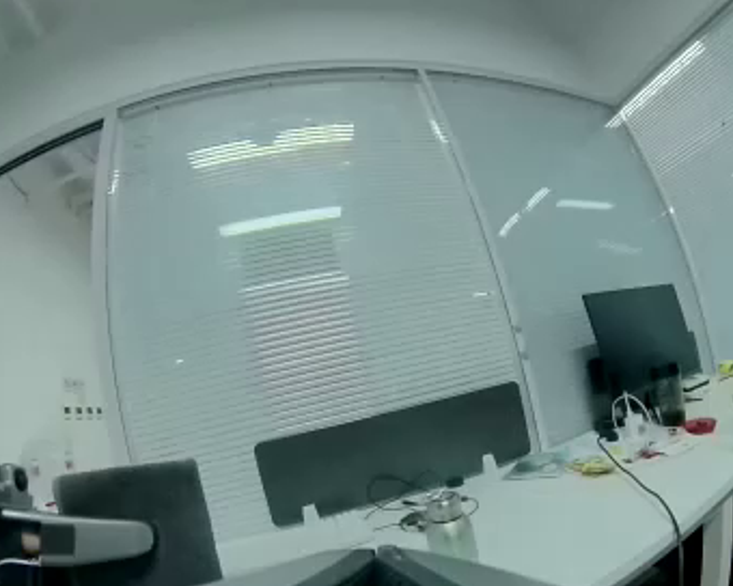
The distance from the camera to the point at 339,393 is 899 mm.
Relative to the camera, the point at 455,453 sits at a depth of 832 mm.
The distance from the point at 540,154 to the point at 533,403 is 1107 mm.
